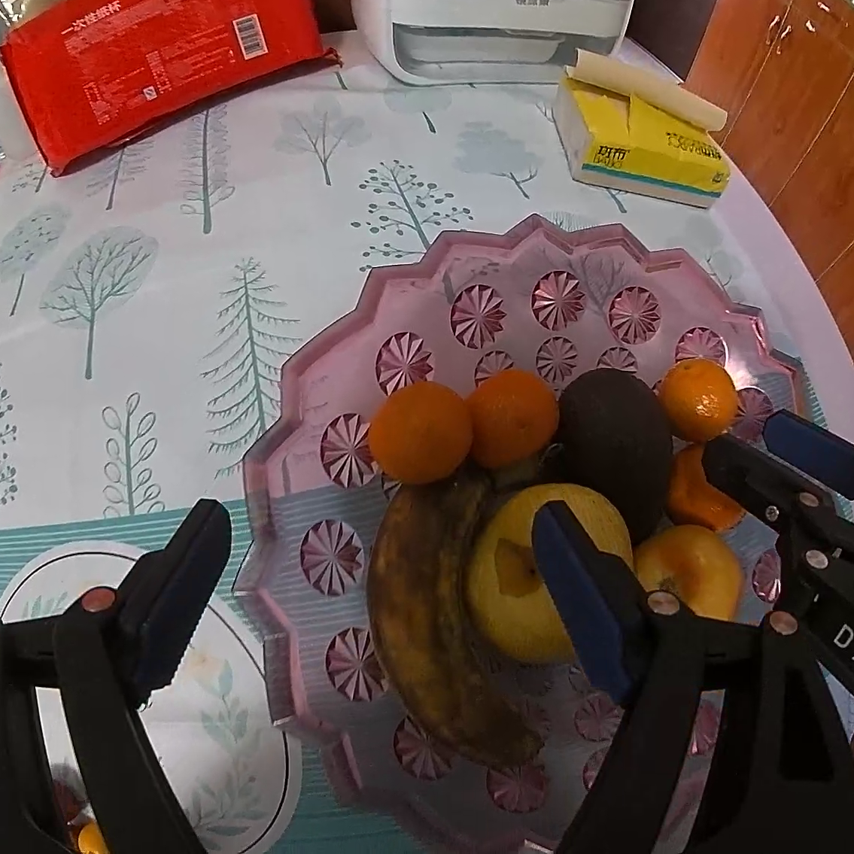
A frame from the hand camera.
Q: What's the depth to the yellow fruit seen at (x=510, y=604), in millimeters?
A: 144 mm.
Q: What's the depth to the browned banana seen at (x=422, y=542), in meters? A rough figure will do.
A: 0.16 m.
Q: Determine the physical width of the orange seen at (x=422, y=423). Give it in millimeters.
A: 38 mm.
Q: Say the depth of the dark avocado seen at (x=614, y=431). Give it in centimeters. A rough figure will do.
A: 17 cm.
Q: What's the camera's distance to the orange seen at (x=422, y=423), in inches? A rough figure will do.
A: 6 in.
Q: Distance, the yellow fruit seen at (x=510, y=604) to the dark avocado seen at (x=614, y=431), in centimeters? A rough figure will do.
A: 8 cm.
